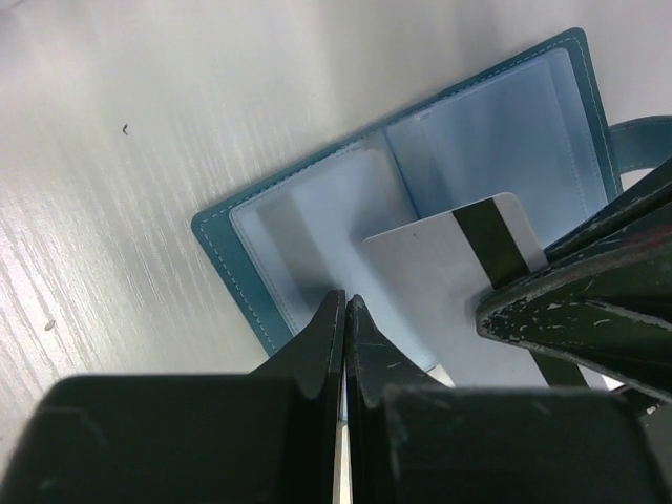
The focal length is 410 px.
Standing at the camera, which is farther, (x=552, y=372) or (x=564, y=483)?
(x=552, y=372)

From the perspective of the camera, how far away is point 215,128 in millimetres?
135

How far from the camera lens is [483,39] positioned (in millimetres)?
155

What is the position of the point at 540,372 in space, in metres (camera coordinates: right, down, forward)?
(0.069, 0.042, 0.142)

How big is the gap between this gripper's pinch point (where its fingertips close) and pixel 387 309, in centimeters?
2.4

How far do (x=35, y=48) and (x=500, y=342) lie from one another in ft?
0.562

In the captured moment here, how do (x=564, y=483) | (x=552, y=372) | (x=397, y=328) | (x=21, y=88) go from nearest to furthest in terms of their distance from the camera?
(x=564, y=483)
(x=21, y=88)
(x=552, y=372)
(x=397, y=328)

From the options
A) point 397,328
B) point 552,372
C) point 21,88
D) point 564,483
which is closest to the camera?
point 564,483

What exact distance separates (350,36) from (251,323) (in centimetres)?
10.8

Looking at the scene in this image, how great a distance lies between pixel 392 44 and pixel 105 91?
9.6cm

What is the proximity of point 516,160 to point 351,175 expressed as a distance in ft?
0.228

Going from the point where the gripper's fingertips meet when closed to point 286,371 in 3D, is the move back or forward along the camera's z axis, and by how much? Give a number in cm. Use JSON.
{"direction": "back", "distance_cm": 6.9}

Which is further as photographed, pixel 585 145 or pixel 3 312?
pixel 585 145

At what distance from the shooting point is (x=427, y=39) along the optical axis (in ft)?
0.489

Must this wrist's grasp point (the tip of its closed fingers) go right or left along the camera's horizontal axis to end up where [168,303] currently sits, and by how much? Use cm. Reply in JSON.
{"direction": "left", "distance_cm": 6.1}

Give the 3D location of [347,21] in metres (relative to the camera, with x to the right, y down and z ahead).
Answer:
(0.002, -0.079, 0.140)

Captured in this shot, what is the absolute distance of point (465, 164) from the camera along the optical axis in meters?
0.160

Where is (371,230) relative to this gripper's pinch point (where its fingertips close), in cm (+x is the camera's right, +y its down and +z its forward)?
(1.0, -2.8, 0.7)

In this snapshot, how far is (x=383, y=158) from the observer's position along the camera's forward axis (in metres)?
0.153

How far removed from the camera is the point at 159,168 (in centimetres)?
13.3

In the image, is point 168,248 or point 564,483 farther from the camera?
point 168,248

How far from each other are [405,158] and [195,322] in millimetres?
98

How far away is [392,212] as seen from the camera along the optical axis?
0.515 feet

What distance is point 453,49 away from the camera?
153 mm

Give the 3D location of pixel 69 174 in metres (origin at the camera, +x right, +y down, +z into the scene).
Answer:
(-0.084, -0.024, 0.126)

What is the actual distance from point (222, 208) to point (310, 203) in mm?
31

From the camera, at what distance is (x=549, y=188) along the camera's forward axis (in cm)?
17.3
